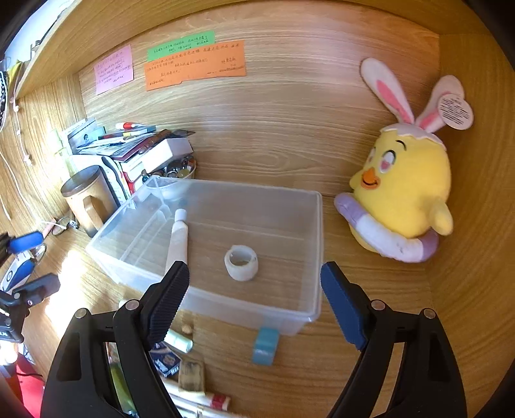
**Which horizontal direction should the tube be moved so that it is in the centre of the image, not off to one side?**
right

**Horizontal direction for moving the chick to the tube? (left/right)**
left

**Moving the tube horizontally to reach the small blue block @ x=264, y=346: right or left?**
right

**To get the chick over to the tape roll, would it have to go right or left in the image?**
left

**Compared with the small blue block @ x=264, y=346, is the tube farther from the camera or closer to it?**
farther

